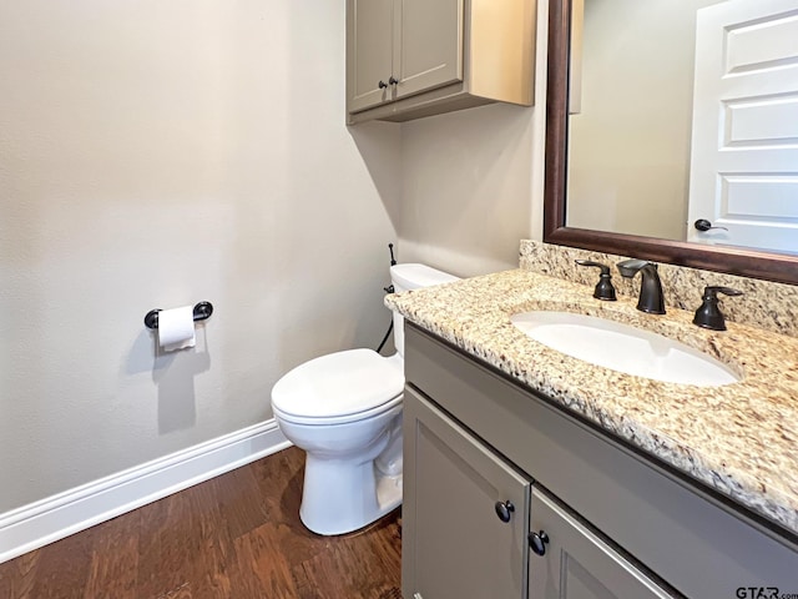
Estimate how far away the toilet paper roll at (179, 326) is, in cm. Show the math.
Endpoints: (177, 307), (177, 350)
Actual size ≈ 14.8 cm
Size in the image = 350 − 307 = 43 px
Focal length ≈ 440 px
Depth = focal length × actual size ÷ size in the image = 440 × 14.8 ÷ 43 = 151.4 cm
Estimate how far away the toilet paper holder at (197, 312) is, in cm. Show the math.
Endpoints: (144, 321), (213, 309)
Actual size ≈ 26.2 cm
Size in the image = √((213 − 144)² + (321 − 309)²) = 70 px
Depth = focal length × actual size ÷ size in the image = 440 × 26.2 ÷ 70 = 164.7 cm
